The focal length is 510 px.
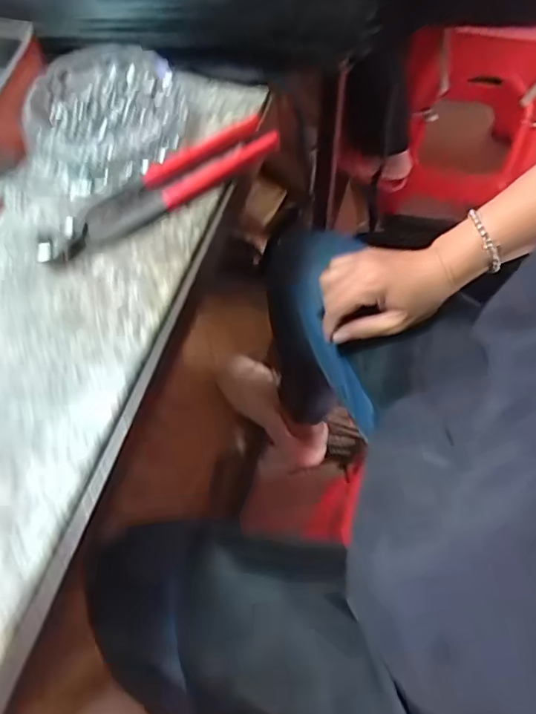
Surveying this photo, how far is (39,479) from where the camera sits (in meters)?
0.28

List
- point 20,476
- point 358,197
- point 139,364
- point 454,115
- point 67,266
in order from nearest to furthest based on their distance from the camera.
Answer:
point 20,476 < point 139,364 < point 67,266 < point 358,197 < point 454,115

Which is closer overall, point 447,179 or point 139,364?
point 139,364

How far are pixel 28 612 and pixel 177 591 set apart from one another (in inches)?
5.42

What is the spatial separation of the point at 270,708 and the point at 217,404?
2.592 feet

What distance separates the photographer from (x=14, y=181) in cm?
38.6

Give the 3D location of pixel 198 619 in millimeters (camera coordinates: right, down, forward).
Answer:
(-50, 188, 363)

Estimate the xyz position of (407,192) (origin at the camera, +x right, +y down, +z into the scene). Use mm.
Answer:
(357, -420, 1296)

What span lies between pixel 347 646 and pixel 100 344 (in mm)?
255

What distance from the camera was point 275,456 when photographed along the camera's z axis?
3.869ft

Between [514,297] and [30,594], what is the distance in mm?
316

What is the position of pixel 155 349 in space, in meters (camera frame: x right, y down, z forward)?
(-0.072, -0.005, 0.325)

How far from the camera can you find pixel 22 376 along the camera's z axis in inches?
12.41

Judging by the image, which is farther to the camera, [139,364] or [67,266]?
[67,266]

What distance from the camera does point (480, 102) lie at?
148.2 cm

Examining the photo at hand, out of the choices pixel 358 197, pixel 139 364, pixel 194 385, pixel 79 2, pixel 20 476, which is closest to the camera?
pixel 20 476

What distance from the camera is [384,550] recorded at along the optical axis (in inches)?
12.02

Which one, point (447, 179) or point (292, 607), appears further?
point (447, 179)

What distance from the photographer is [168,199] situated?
36.9cm

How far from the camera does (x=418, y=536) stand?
0.918ft

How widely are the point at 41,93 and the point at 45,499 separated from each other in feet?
1.08

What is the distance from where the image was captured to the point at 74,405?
0.999 ft

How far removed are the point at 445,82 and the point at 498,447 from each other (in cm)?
112.0
